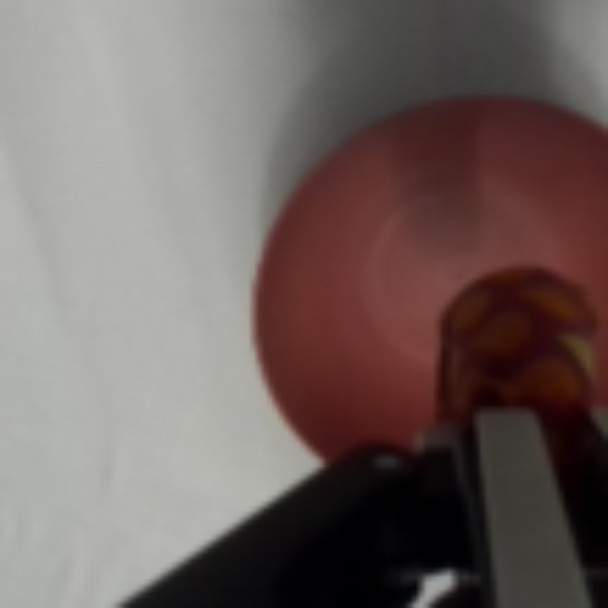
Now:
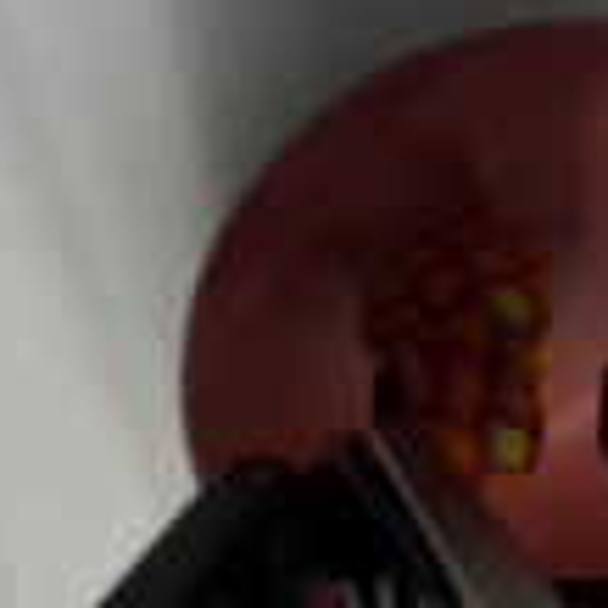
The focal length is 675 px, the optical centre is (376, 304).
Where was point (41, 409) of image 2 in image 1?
[144, 323]
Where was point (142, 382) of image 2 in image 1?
[213, 307]
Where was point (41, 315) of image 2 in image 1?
[149, 258]
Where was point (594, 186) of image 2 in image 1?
[520, 188]
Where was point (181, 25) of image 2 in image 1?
[254, 73]
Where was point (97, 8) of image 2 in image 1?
[201, 61]
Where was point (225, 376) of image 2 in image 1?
[276, 298]
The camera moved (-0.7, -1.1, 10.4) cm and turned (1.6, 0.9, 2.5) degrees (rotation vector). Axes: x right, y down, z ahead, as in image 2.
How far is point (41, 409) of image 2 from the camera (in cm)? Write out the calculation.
Same point in image 1: (144, 323)
Lens distortion: small
With the camera's turn undone = (144, 323) rotated by (-1.6, -0.9, -2.5) degrees = (133, 352)
Disparity in x = 133 - 41 = 92 px
Pixels from centre = 133 - 376 = -243 px
Depth = (focal length × move right - pixels from centre × move ahead) / disparity = (675 × (-0.7) - (-243) × 10.4) / 92 = (-472.5 - (-2527.2)) / 92 = 2054.7 / 92 = 22.3 cm
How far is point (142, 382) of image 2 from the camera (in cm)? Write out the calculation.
Same point in image 1: (213, 307)
Lens distortion: small
With the camera's turn undone = (213, 307) rotated by (-1.6, -0.9, -2.5) degrees = (202, 333)
Disparity in x = 202 - 142 = 60 px
Pixels from centre = 202 - 376 = -174 px
Depth = (focal length × move right - pixels from centre × move ahead) / disparity = (675 × (-0.7) - (-174) × 10.4) / 60 = (-472.5 - (-1809.6)) / 60 = 1337.1 / 60 = 22.3 cm
